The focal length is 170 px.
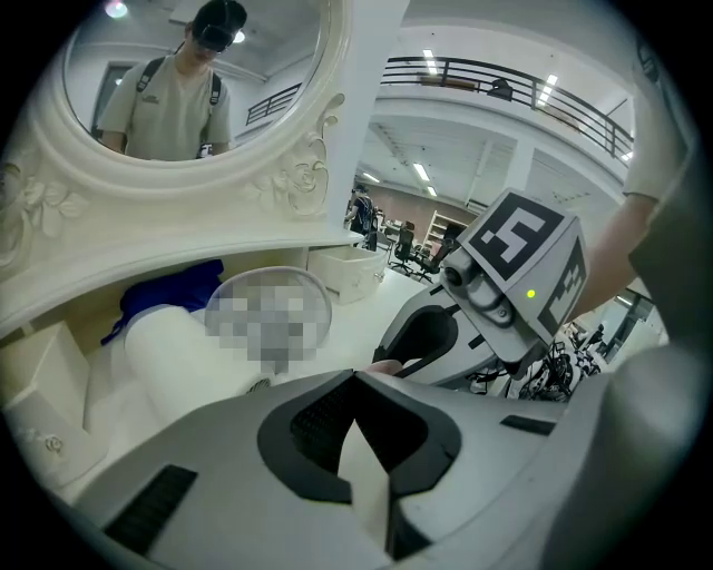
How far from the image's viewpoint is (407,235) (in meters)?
3.552

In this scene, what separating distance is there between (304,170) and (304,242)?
0.177 meters

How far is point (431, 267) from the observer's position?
11.401 feet

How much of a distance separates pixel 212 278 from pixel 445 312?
0.307m

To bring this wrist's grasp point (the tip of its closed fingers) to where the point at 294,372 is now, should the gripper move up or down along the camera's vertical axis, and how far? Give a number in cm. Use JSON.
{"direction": "down", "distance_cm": 3.6}

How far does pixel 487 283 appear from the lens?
0.339 feet

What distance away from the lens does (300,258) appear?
0.300 m

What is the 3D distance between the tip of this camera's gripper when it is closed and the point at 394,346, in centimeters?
5.3

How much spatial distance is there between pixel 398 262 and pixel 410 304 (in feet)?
13.526

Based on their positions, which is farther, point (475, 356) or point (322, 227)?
point (322, 227)

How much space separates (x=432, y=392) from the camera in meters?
0.070

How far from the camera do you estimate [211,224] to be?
0.696 feet

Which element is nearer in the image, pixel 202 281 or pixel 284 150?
pixel 202 281

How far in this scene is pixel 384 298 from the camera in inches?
13.54

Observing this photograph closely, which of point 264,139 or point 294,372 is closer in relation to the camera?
point 294,372

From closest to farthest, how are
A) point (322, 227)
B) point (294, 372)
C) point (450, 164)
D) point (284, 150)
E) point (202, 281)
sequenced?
point (294, 372) < point (202, 281) < point (284, 150) < point (322, 227) < point (450, 164)

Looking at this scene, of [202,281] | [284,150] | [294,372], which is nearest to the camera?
[294,372]

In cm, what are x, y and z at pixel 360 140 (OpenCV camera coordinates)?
(1.4, -47.4, 45.6)

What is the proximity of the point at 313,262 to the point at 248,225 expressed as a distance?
0.458 feet

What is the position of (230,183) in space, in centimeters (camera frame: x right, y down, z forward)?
(-19.8, -15.9, 20.4)

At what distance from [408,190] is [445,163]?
1280 mm

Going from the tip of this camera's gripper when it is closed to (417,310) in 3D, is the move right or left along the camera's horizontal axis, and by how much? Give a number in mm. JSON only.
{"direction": "right", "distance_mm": 53}

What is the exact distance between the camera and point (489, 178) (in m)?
2.635

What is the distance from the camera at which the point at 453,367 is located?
0.103m

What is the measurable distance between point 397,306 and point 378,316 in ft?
0.215

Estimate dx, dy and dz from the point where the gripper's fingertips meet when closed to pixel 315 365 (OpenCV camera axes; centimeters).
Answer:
(-5.1, 3.4, 5.6)

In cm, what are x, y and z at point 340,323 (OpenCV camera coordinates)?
(-2.3, 5.8, 24.0)
